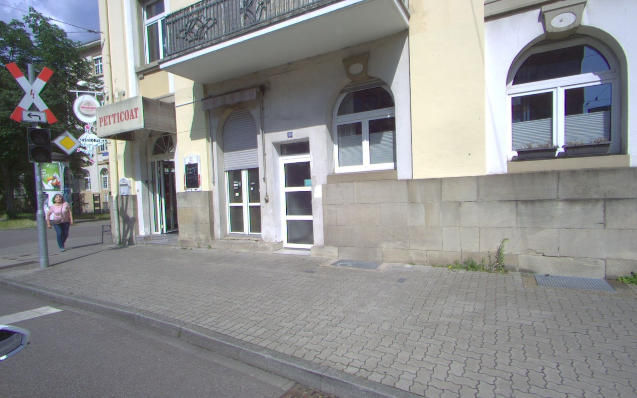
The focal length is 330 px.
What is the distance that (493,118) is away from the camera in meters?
5.36

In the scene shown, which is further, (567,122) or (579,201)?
(567,122)

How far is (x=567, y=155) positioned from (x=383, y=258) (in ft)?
11.2

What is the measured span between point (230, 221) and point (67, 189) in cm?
1820

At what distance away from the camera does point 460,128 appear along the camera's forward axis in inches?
219

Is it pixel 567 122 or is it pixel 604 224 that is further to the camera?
pixel 567 122

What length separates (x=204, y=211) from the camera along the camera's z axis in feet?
28.0

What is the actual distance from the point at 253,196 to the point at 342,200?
9.06 feet

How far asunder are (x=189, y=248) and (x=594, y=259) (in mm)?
8410

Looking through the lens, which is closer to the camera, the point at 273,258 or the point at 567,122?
the point at 567,122

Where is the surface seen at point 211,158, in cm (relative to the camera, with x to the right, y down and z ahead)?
(-283, -117, 855)

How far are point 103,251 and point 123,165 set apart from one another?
272 cm

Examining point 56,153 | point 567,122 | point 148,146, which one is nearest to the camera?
point 567,122

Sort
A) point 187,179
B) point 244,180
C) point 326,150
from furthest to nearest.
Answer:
point 187,179 → point 244,180 → point 326,150

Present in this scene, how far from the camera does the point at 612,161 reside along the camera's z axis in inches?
184

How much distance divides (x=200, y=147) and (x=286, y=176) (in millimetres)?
2601

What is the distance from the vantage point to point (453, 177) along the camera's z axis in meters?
5.63

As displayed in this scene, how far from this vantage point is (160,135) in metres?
10.1

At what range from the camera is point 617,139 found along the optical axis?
16.1 ft

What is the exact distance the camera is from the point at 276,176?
771 centimetres

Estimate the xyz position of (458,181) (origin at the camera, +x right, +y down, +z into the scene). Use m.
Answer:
(2.36, -0.38, 5.52)

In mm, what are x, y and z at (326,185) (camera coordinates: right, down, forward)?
(163, -389, 6720)

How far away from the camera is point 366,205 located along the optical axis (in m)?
6.33
